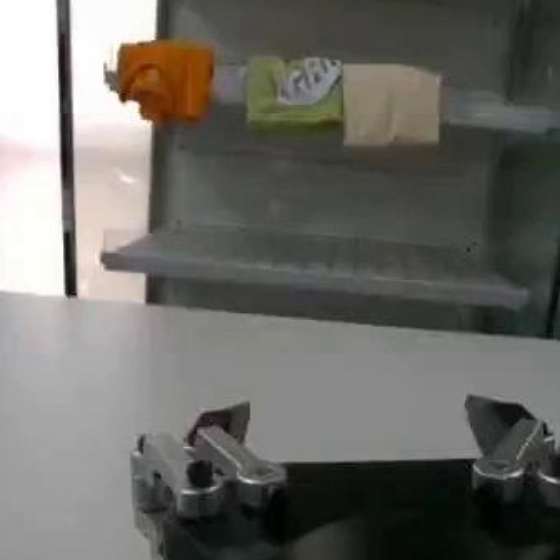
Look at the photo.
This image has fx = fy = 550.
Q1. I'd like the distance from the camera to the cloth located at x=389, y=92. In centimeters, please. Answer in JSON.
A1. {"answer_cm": 107.6}

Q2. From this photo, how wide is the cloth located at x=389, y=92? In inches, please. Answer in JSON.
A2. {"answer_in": 7.3}

